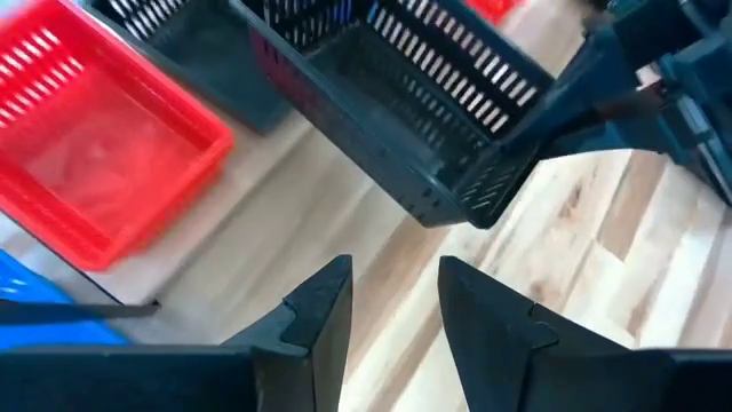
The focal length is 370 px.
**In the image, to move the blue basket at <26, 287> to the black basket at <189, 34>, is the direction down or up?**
Up.

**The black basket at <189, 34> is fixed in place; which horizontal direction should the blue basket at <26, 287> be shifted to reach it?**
Right.

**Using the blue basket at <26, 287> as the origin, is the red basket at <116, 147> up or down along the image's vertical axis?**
Up.

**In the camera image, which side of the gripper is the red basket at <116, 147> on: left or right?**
Left.

